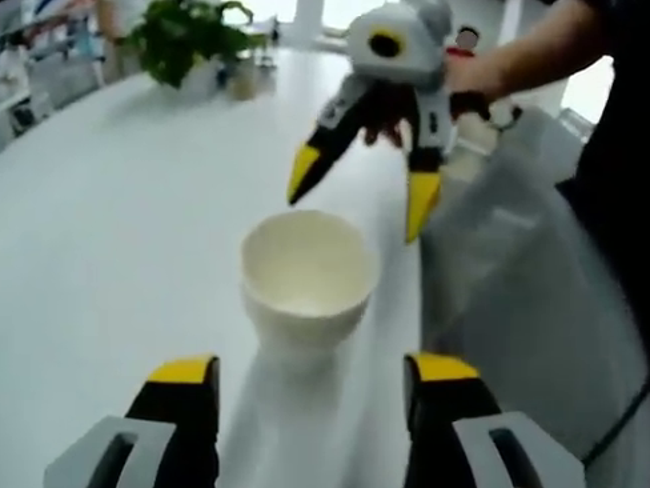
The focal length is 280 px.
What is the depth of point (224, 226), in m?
0.322
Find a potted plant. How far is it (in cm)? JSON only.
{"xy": [183, 36], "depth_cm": 47.4}
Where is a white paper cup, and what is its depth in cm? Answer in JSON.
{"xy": [309, 266], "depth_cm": 16.6}
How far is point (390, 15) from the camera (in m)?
0.150
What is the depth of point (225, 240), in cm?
30.6
